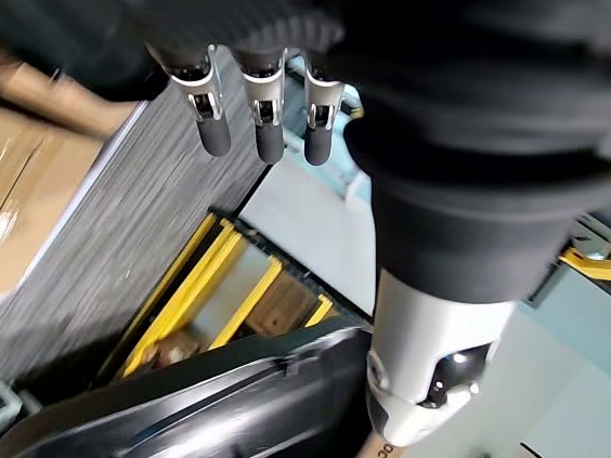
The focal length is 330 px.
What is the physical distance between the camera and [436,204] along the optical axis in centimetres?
10.4

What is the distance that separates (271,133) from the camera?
23.0cm

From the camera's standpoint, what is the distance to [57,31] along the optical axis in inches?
9.50

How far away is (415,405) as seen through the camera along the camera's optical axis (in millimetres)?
161

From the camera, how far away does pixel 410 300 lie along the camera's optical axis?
13.7 cm

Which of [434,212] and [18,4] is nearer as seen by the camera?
[434,212]

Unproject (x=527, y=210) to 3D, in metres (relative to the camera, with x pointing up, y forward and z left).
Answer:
(0.005, 0.096, -0.065)

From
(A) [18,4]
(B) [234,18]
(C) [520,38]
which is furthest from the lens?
(A) [18,4]

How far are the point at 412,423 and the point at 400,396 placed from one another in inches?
0.77

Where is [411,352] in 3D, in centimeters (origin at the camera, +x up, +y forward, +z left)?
(-5.7, 14.8, -4.9)

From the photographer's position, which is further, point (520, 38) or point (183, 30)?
point (183, 30)

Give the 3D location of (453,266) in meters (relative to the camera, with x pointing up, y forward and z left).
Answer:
(-0.014, 0.119, -0.054)

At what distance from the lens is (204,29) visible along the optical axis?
11.3cm

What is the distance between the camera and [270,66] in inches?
6.60

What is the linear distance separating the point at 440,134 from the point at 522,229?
0.139ft

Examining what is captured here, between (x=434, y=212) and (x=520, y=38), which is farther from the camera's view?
(x=434, y=212)

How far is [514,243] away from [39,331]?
1.619 metres

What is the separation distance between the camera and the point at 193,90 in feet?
0.530

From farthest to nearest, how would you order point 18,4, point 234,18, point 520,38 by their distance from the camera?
point 18,4
point 234,18
point 520,38

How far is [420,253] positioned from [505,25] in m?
0.074

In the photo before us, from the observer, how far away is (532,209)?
9.5 cm

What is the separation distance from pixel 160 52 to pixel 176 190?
1.412 m

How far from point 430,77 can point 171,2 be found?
0.083 m
